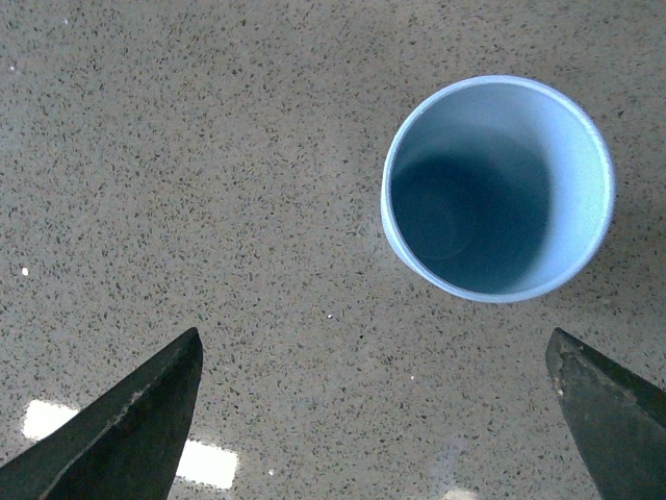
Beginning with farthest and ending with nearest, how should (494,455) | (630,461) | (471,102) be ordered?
(494,455), (471,102), (630,461)

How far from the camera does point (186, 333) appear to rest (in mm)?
97

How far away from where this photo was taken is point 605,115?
0.247 meters

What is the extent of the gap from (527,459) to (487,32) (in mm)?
255

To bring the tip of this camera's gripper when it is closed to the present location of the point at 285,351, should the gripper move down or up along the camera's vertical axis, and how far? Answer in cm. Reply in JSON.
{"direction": "down", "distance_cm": 3.5}

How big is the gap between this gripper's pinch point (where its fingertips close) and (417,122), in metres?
0.085

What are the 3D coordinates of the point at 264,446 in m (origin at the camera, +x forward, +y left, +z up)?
(0.243, 0.040, -0.112)

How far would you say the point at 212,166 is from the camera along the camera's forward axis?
251mm

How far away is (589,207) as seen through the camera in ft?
0.479

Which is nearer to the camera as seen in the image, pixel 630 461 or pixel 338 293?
pixel 630 461

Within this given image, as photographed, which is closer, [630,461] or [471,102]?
[630,461]

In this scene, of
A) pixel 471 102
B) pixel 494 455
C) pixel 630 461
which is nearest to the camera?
pixel 630 461

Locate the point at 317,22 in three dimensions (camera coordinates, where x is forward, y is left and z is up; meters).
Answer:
(0.255, 0.009, 0.144)

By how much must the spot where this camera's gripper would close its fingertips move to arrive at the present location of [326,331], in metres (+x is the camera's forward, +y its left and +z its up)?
(0.143, 0.013, -0.023)

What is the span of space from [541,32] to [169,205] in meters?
0.250

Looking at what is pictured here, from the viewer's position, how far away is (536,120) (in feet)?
0.517

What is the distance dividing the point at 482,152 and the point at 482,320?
0.323ft

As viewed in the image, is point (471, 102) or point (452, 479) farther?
point (452, 479)

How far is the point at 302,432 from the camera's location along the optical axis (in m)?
0.243

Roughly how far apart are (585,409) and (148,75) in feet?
0.911

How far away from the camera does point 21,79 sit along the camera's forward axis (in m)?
0.258

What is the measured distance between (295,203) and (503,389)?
0.535 feet

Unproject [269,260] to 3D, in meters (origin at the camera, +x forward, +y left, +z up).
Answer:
(0.247, 0.038, -0.003)

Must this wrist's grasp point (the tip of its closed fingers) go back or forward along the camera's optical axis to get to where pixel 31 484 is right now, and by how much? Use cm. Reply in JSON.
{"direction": "back", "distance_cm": 4.5}

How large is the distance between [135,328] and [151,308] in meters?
0.015

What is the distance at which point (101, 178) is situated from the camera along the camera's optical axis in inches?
9.95

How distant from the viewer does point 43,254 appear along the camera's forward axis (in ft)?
0.827
